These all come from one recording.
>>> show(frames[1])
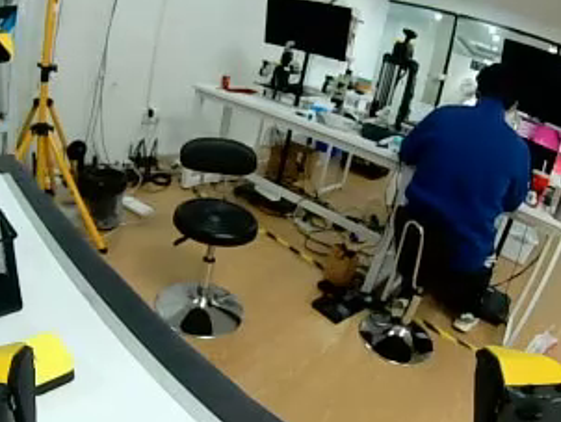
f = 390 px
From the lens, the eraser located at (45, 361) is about 29 centimetres away.
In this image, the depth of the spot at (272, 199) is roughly 286 centimetres.
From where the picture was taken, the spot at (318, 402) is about 131 centimetres away.
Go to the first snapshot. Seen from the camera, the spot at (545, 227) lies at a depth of 138 centimetres.
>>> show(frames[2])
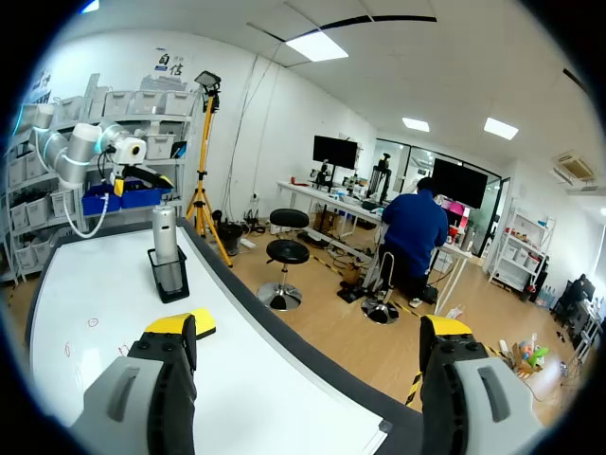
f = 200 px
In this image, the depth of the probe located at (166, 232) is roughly 31 centimetres.
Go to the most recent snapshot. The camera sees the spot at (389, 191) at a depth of 552 centimetres.
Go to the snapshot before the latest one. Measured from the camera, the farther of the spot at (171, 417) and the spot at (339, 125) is the spot at (339, 125).
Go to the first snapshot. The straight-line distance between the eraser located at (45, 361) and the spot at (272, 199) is 258 centimetres.
